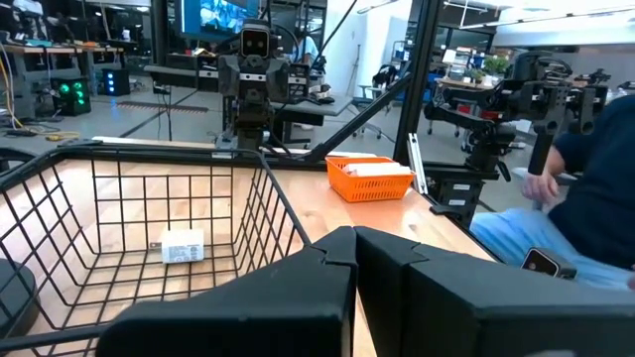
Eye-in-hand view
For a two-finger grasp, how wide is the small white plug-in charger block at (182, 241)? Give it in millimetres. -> The real-world width of the small white plug-in charger block at (182, 241) is close to 44 millimetres.
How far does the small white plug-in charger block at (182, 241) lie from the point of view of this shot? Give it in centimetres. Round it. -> The small white plug-in charger block at (182, 241) lies at roughly 37 centimetres from the camera.
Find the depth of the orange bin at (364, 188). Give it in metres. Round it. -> The distance between the lens and the orange bin at (364, 188) is 0.60 metres.
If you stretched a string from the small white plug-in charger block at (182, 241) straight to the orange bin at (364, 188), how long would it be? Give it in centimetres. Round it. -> The direct distance between the small white plug-in charger block at (182, 241) and the orange bin at (364, 188) works out to 34 centimetres.
